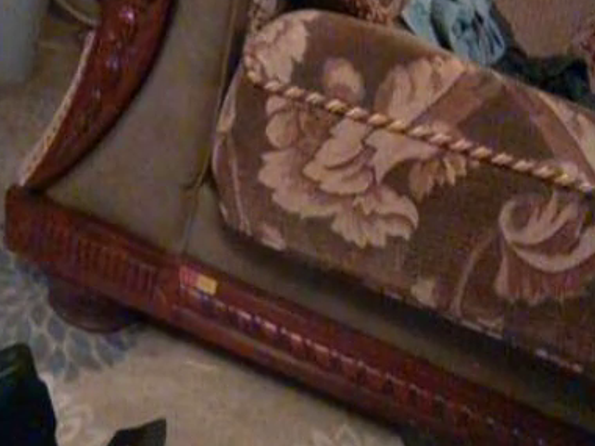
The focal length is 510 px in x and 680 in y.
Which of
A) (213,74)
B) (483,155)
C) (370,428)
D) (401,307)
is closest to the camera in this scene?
(483,155)

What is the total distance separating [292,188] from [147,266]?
267 millimetres

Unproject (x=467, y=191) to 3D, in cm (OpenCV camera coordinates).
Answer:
(19.3, -2.6, 60.0)

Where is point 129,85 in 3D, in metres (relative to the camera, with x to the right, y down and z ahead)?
(-0.221, -0.135, 0.662)

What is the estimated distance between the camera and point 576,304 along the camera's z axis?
2.020 ft

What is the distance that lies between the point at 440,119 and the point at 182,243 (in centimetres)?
37.4

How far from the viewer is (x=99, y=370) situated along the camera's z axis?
761mm

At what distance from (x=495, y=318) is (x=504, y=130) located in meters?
0.17

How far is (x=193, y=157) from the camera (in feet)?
2.25

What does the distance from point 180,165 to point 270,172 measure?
153 millimetres

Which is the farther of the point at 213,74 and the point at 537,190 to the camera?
the point at 213,74

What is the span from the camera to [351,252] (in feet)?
2.04

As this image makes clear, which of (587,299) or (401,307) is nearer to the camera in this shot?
(587,299)

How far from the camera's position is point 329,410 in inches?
34.11

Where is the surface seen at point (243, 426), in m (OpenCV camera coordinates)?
(-0.085, 0.238, 0.779)

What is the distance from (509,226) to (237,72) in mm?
346

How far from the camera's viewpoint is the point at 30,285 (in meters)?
0.84

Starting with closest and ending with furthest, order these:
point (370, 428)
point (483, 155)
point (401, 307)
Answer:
1. point (483, 155)
2. point (401, 307)
3. point (370, 428)

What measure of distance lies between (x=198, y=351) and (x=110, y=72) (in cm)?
38.1

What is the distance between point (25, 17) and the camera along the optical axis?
4.333ft

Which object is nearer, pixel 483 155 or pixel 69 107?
pixel 483 155

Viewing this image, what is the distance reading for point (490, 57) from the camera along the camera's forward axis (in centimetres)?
113.1

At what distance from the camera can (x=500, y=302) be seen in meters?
0.62
